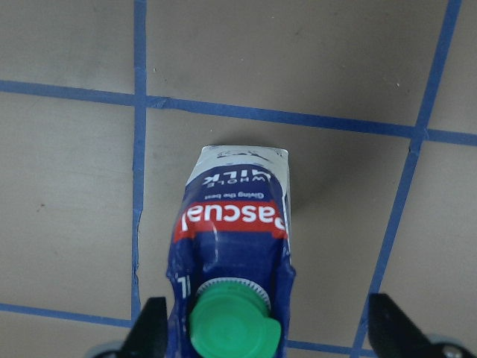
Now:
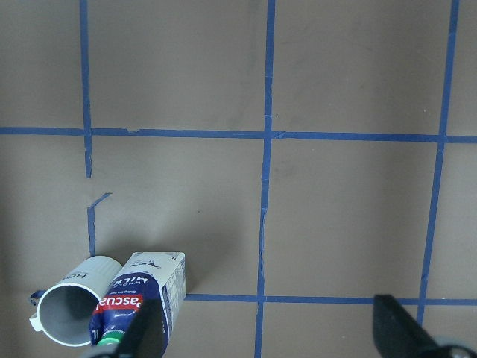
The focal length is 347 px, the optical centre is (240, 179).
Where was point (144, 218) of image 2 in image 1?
out of view
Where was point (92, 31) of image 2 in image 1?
out of view
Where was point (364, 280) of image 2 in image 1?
hidden
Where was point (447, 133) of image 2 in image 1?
[429, 126]
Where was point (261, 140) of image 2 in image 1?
[131, 108]
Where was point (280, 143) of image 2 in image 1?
[160, 116]
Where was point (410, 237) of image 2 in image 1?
[349, 271]
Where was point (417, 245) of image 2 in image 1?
[358, 282]
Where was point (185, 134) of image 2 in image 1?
[13, 88]
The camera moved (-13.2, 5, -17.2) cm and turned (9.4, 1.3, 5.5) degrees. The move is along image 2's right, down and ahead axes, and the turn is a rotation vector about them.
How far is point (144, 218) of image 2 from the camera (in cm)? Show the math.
Match in image 1: out of view, so can't triangulate
Estimated depth ≈ 48.9 cm
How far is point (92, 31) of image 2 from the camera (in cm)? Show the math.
Match in image 1: out of view, so can't triangulate
Estimated depth ≈ 44.8 cm
